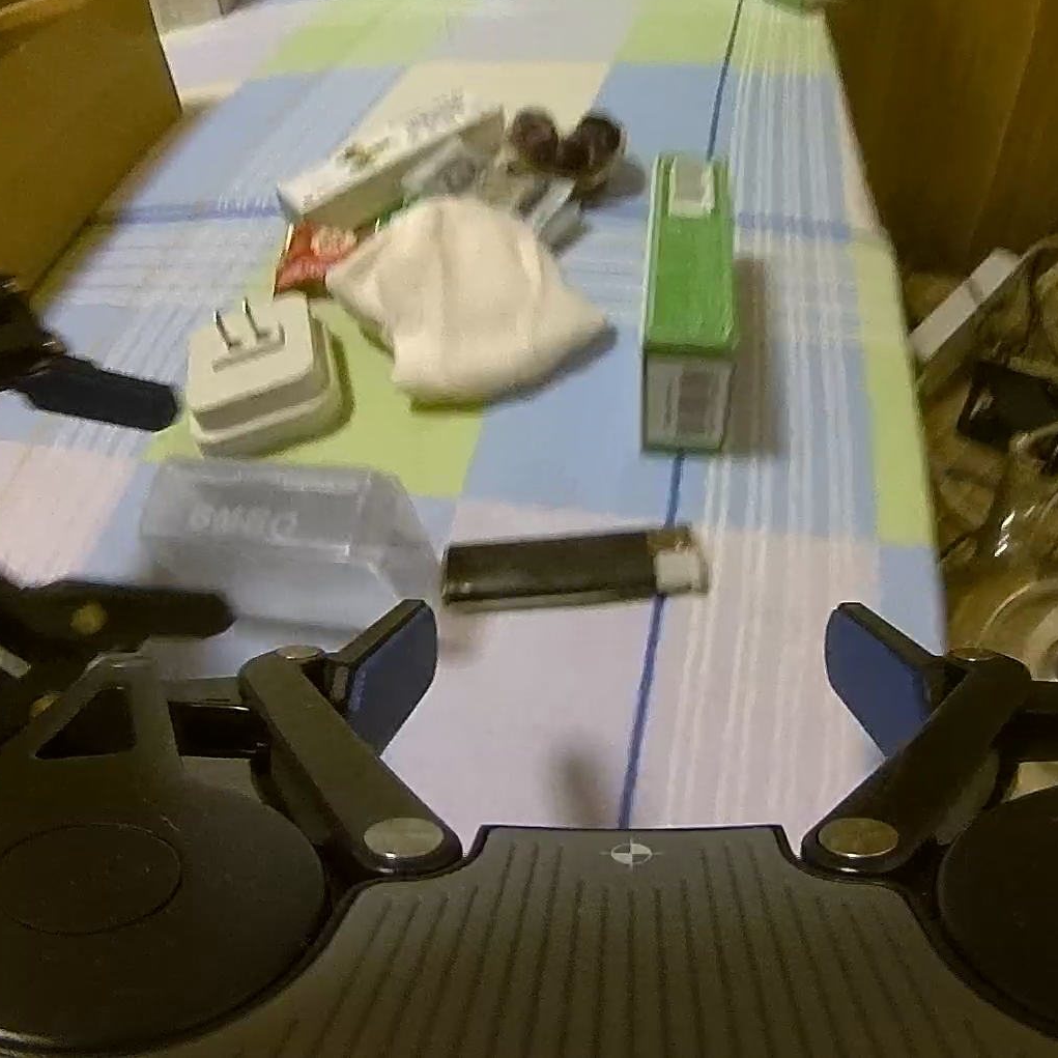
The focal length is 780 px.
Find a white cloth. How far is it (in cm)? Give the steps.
Position in the image: (474, 308)
Endpoints: (394, 358), (538, 242)
Span in pixels = sqrt((538 - 394)^2 + (358 - 242)^2) = 185 px
Real span: about 7.6 cm
Depth = focal length * real span / span in pixels = 780 * 7.6 / 185 = 32.0 cm
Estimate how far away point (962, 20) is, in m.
0.668
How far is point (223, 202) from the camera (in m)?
0.408
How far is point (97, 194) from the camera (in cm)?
41.2
